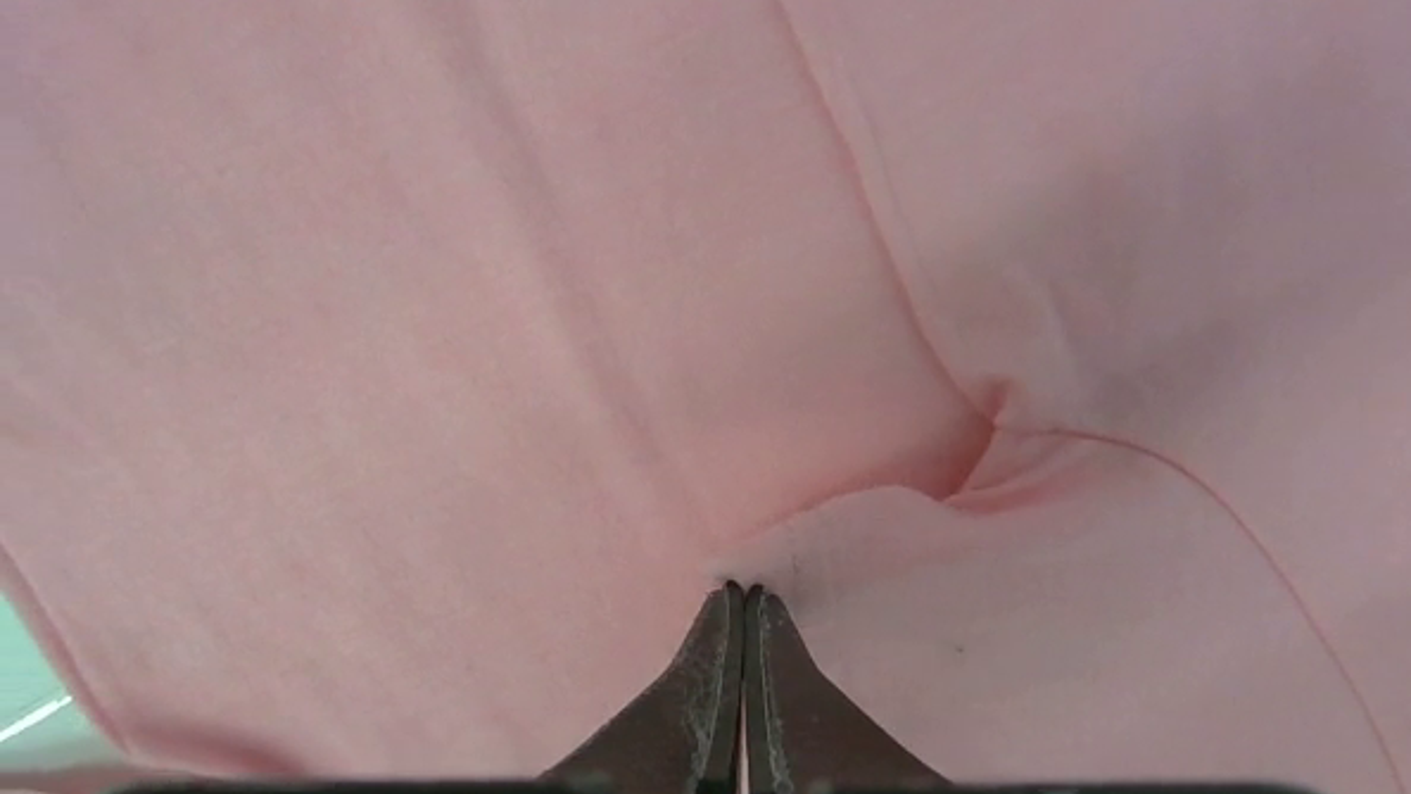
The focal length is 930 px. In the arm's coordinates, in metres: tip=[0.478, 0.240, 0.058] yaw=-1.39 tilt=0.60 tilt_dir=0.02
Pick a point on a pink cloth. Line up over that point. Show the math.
Pink cloth: pixel (1022, 291)
Going straight down, the gripper lands at: (723, 537)
Offset right in the picture ≈ 0.059 m
Offset up in the picture ≈ 0.048 m
Picture right, in the arm's axes = (cos(yaw), sin(yaw)) = (cos(-1.39), sin(-1.39)) = (0.180, -0.984)
Picture up, in the arm's axes = (-sin(yaw), cos(yaw)) = (0.984, 0.180)
Move = offset right · picture right + offset up · picture up = 0.059 · (0.180, -0.984) + 0.048 · (0.984, 0.180) = (0.058, -0.049) m
Goal = tip + move = (0.478, 0.240) + (0.058, -0.049) = (0.536, 0.191) m
Length of the move = √(0.058² + (-0.049)²) = 0.076 m
Already lined up (within 0.02 m)? 0.076 ≥ 0.02, so no
